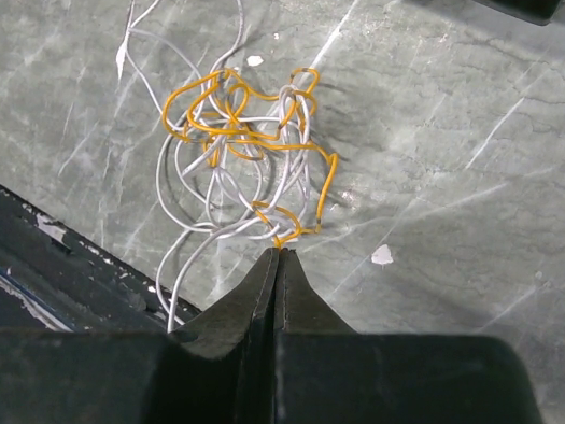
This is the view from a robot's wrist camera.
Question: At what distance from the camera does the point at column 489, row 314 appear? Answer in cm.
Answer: 16.3 cm

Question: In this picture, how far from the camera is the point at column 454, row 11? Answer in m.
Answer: 0.153 m

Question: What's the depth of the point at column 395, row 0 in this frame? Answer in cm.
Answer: 16.3 cm

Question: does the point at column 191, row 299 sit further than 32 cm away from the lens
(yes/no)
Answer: no

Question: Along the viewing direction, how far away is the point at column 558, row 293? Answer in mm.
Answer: 150 mm

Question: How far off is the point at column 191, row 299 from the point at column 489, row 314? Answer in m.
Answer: 0.151 m

